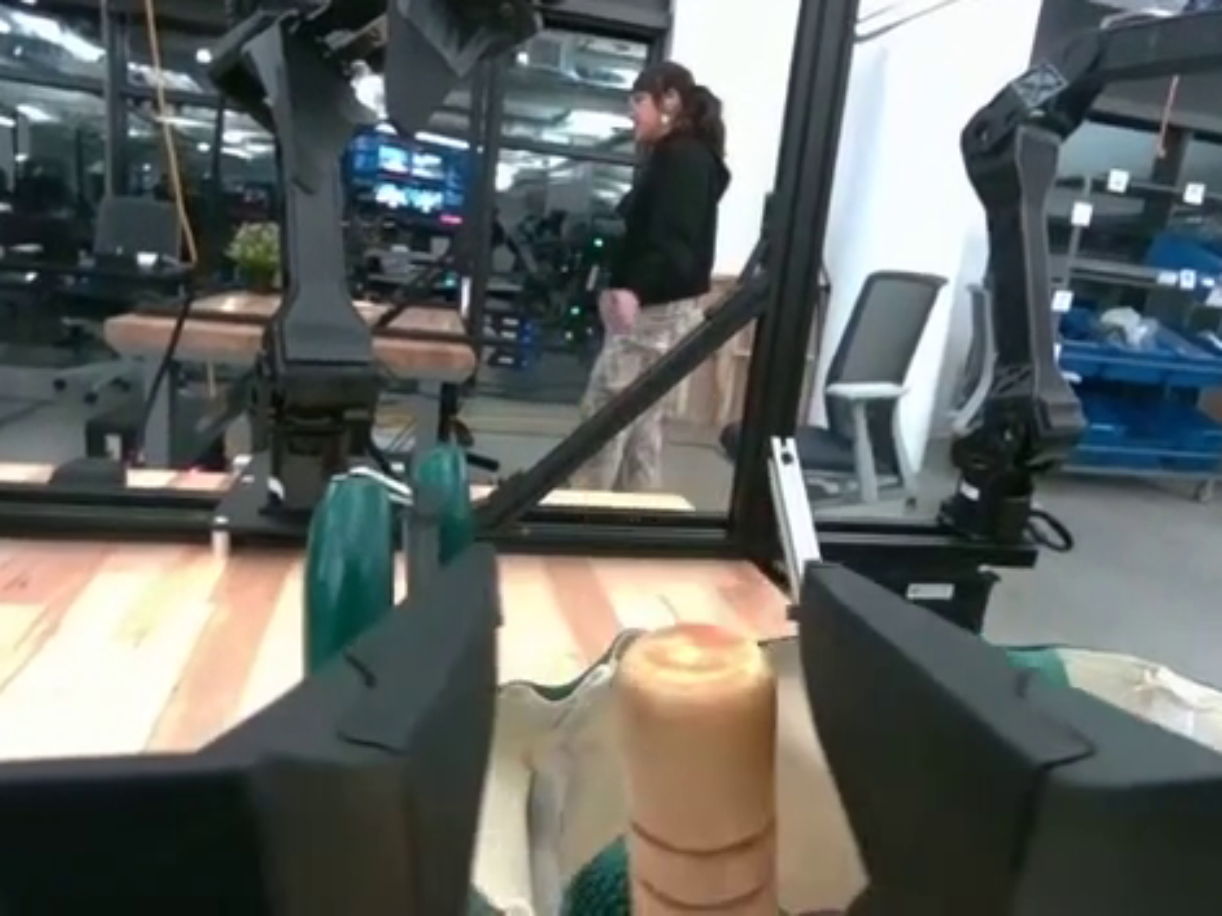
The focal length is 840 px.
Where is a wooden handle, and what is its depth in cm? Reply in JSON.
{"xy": [691, 681], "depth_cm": 9.2}
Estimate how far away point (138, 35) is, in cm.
428.6
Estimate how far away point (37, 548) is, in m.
0.58
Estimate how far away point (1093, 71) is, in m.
0.67
